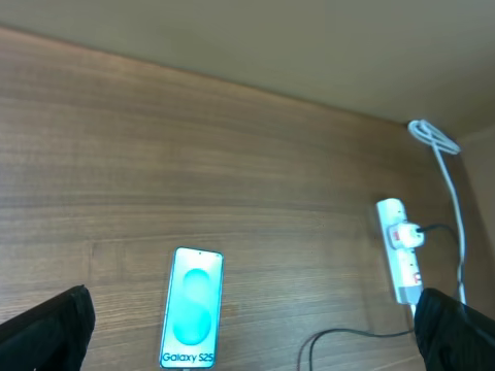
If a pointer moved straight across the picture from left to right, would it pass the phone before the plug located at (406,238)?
yes

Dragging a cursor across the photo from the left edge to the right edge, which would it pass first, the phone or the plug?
the phone

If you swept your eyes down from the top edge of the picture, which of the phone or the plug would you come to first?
the plug

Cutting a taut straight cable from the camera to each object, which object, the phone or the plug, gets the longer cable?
the plug

